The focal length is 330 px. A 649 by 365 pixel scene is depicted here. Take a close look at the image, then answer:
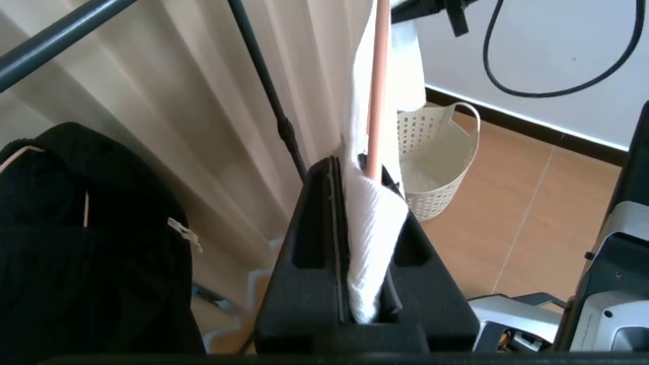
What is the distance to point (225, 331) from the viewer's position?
1296 mm

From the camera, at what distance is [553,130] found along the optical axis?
1.420 meters

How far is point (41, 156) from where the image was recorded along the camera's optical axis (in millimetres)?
429

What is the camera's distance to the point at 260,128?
0.952 meters

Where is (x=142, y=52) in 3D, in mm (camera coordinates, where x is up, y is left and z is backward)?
(231, 314, -578)

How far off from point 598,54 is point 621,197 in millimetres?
983

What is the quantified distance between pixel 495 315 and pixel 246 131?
89.0 cm

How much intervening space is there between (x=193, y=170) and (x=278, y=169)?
37.9cm

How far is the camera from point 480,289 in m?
1.229

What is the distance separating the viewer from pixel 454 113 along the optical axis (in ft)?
4.224

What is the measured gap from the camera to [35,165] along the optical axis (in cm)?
42.0

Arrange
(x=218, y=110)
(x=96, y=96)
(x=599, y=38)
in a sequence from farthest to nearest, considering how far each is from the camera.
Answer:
(x=599, y=38) > (x=218, y=110) > (x=96, y=96)

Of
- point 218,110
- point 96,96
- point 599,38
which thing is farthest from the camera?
point 599,38

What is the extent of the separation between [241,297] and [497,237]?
104.7cm

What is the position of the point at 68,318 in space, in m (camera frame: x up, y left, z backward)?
(-0.144, 0.267, -0.347)

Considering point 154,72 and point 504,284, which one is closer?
point 154,72

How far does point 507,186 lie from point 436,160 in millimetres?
324

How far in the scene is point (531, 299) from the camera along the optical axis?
972 mm

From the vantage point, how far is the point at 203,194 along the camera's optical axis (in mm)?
855

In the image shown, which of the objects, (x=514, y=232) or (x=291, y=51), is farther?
(x=514, y=232)

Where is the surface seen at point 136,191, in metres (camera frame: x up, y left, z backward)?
(-0.012, 0.282, -0.504)

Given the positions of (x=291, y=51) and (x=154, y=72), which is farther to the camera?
(x=291, y=51)

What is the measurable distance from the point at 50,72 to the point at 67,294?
0.332m
